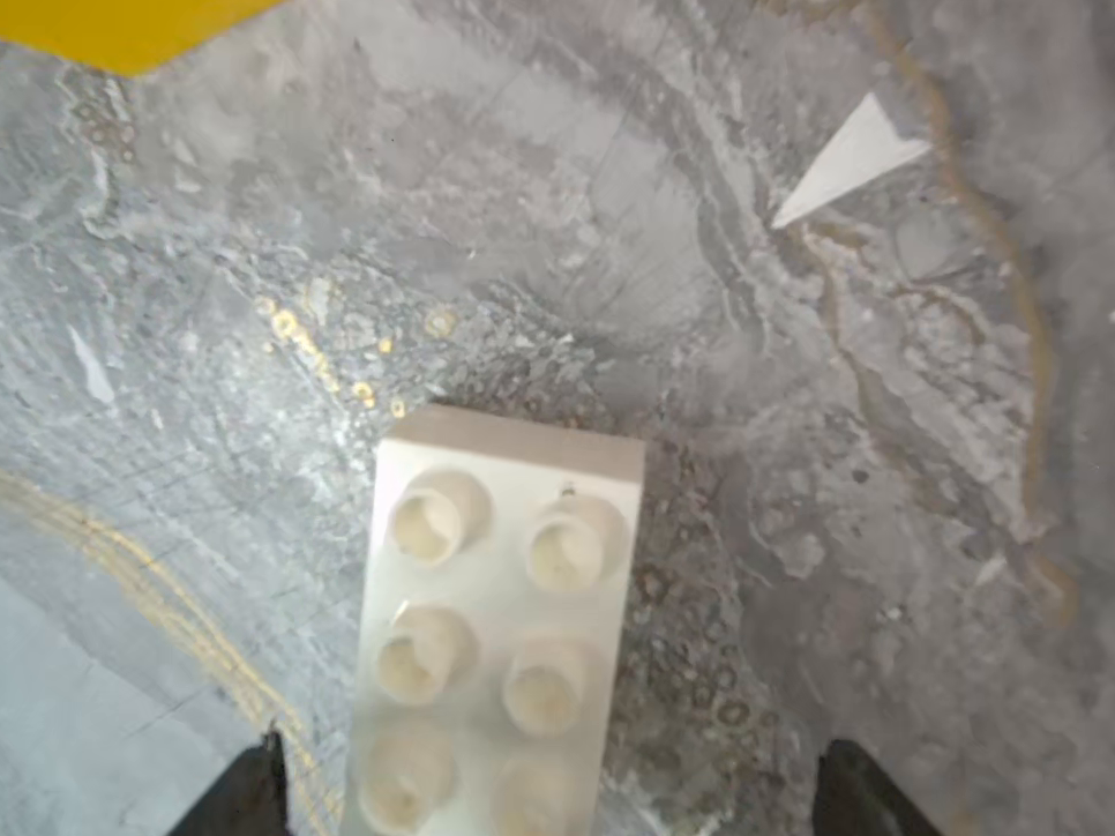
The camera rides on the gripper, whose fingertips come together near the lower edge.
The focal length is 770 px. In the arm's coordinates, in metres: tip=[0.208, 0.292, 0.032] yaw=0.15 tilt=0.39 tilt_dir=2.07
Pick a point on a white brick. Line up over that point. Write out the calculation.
White brick: pixel (487, 701)
Going straight down, the gripper lands at: (560, 793)
Gap right in the picture ≈ -0.008 m
Gap up in the picture ≈ 0.011 m
Picture right, in the arm's axes = (cos(yaw), sin(yaw)) = (cos(0.15), sin(0.15)) = (0.989, 0.149)
Picture up, in the arm's axes = (-sin(yaw), cos(yaw)) = (-0.149, 0.989)
Move = gap right × picture right + gap up × picture up = -0.008 × (0.989, 0.149) + 0.011 × (-0.149, 0.989) = (-0.010, 0.010) m
Goal = tip + move = (0.208, 0.292) + (-0.010, 0.010) = (0.198, 0.302) m
Distance to move = √((-0.010)² + 0.010²) = 0.014 m
Lined up before moving (within 0.02 m)? 0.014 < 0.02, so yes
